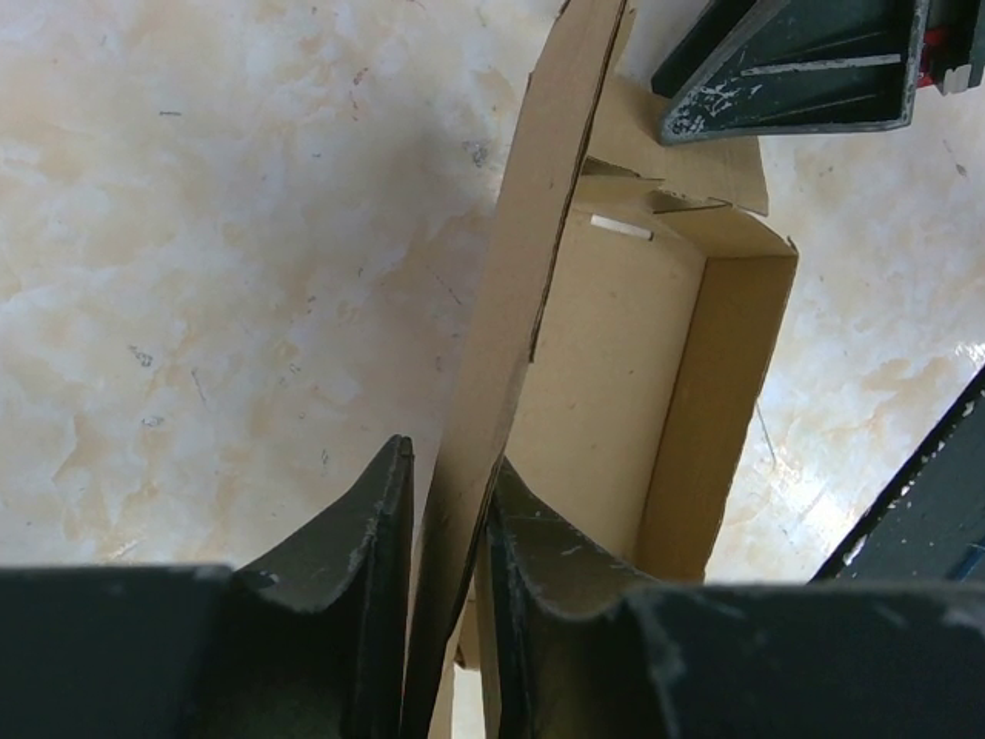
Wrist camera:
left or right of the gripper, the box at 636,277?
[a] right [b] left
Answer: [a] right
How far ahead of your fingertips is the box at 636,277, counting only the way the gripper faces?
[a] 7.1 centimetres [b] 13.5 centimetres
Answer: [b] 13.5 centimetres
